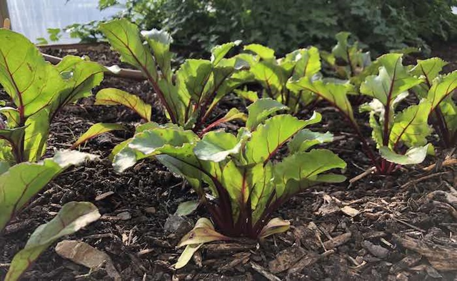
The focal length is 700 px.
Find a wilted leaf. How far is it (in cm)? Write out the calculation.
Position in the image: (124, 101)
Edges: (97, 93), (151, 110)
Apparent span = sqrt((151 - 97)**2 + (110 - 93)**2) = 57 px
Actual span ~ 7.5 cm
Depth = focal length * actual span / apparent span = 700 * 7.5 / 57 = 92.1 cm
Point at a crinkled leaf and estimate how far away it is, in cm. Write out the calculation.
Position in the image: (274, 136)
Edges: (244, 155), (316, 112)
Apparent span = sqrt((316 - 244)**2 + (155 - 112)**2) = 84 px
Actual span ~ 8.1 cm
Depth = focal length * actual span / apparent span = 700 * 8.1 / 84 = 67.5 cm
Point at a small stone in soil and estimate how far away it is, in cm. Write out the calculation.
Position in the image: (177, 225)
Edges: (165, 224), (192, 226)
Apparent span = sqrt((192 - 165)**2 + (226 - 224)**2) = 27 px
Actual span ~ 2.9 cm
Depth = focal length * actual span / apparent span = 700 * 2.9 / 27 = 75.2 cm
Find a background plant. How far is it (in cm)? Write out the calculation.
Position in the image: (169, 84)
Edges: (102, 30), (227, 93)
Apparent span = sqrt((227 - 102)**2 + (93 - 30)**2) = 140 px
Actual span ~ 18.2 cm
Depth = focal length * actual span / apparent span = 700 * 18.2 / 140 = 91.0 cm
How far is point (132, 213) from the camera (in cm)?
77.6
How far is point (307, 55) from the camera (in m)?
1.01
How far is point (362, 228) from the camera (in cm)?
76.0
